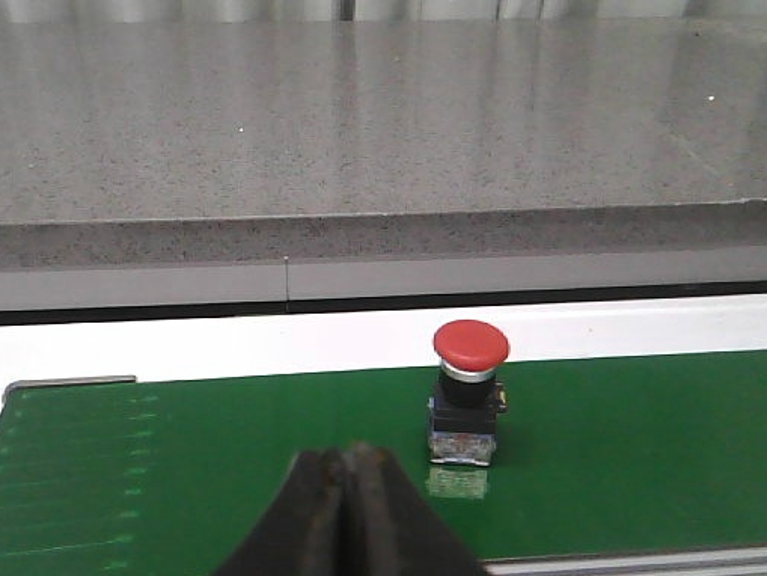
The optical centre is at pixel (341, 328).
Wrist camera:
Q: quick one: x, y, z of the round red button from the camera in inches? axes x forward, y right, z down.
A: [14.4, 2.5, 0.3]
